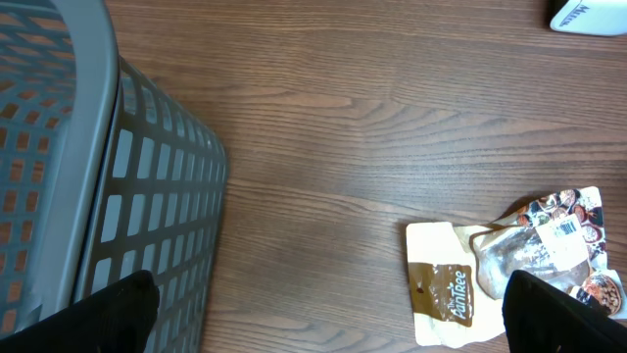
Input: Estimate depth: the packet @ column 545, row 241.
1) 66.3 centimetres 2) 132.0 centimetres 3) 262.8 centimetres 4) 33.3 centimetres
Output: 4
Input: How long is a straight line from the fingertips to the grey basket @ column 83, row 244?
1) 11.6 centimetres 2) 7.4 centimetres 3) 18.1 centimetres
Output: 1
Input: From the wrist camera view, is the packet on the gripper's left side?
1) Yes 2) No
Output: 2
